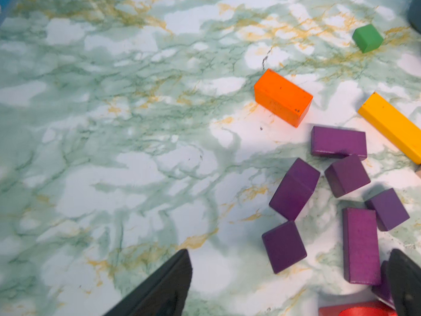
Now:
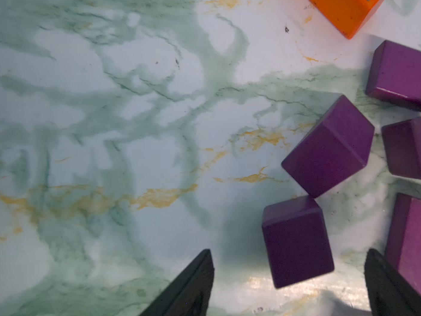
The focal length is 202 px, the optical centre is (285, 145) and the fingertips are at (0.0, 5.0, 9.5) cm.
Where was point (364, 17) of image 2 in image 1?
[300, 117]
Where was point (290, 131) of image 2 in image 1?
[271, 184]
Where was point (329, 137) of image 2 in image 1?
[291, 181]
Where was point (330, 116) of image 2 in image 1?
[291, 170]
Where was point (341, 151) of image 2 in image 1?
[300, 188]
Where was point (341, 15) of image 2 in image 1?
[289, 118]
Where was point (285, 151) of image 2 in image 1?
[270, 196]
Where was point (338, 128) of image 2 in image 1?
[296, 175]
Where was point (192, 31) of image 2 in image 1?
[208, 139]
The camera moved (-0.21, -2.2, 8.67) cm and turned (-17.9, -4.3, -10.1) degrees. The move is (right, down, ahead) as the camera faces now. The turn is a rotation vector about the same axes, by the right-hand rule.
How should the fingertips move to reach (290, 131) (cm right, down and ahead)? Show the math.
Match in image 1: (271, 184)
Lens distortion: small, but non-square pixels can throw off triangulation
Depth by eye ≈ 12.6 cm
Right of the camera = (x − centre x) × depth / focal length = (290 − 285) × 12.6 / 202 = 0.3 cm
Down from the camera = (y − centre y) × depth / focal length = (131 − 145) × 12.6 / 202 = -0.9 cm
From the fingertips = (right, down, depth) − fingertips = (0.3, -0.9, 12.6) − (0.0, 5.0, 9.5) = (0.3, -5.9, 3.1) cm
Between the fingers? no
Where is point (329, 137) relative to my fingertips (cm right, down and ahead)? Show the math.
Match in image 1: (291, 181)
Lens distortion: small, but non-square pixels can throw off triangulation
Depth by eye ≈ 10.1 cm
Right of the camera = (x − centre x) × depth / focal length = (329 − 285) × 10.1 / 202 = 2.2 cm
Down from the camera = (y − centre y) × depth / focal length = (137 − 145) × 10.1 / 202 = -0.4 cm
From the fingertips = (right, down, depth) − fingertips = (2.2, -0.4, 10.1) − (0.0, 5.0, 9.5) = (2.2, -5.4, 0.6) cm
Between the fingers? no
